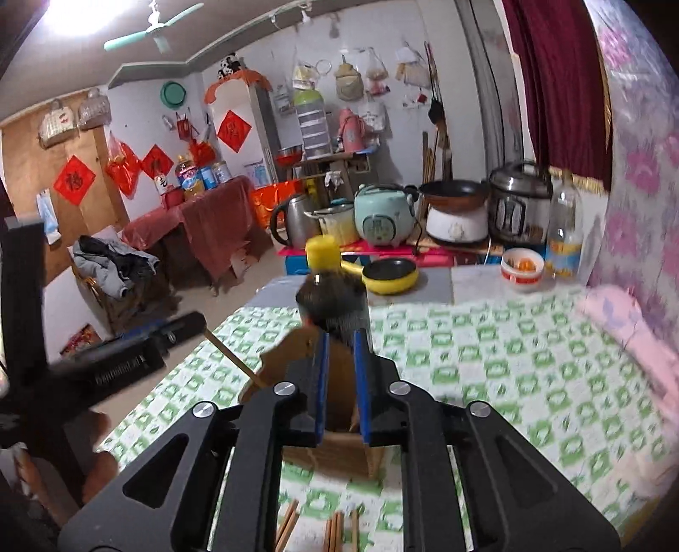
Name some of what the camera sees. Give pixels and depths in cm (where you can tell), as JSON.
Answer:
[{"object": "chopstick", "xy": [235, 361]}, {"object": "holder", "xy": [335, 408], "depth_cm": 25.7}, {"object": "pink cloth", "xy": [627, 323]}]

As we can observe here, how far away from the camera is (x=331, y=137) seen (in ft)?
6.722

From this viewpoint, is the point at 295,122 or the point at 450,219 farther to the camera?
the point at 295,122

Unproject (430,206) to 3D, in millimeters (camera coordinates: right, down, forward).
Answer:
(307, -220, 829)

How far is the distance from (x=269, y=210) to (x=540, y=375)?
2.058m

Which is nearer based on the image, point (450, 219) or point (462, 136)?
point (450, 219)

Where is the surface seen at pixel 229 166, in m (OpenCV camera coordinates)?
(-1.104, -1.055, 2.302)

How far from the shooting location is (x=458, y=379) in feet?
1.187

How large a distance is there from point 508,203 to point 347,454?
808mm

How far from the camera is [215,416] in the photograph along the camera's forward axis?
2.61 inches

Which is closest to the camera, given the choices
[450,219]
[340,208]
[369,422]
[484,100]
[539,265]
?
[369,422]

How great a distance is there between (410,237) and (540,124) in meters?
0.689

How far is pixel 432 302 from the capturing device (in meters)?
0.581

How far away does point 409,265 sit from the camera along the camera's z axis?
2.287 ft

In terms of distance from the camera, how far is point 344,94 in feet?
6.306

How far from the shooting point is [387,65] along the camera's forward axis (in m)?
1.710

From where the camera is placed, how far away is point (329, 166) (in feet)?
6.837

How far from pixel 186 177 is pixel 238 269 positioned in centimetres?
86.2
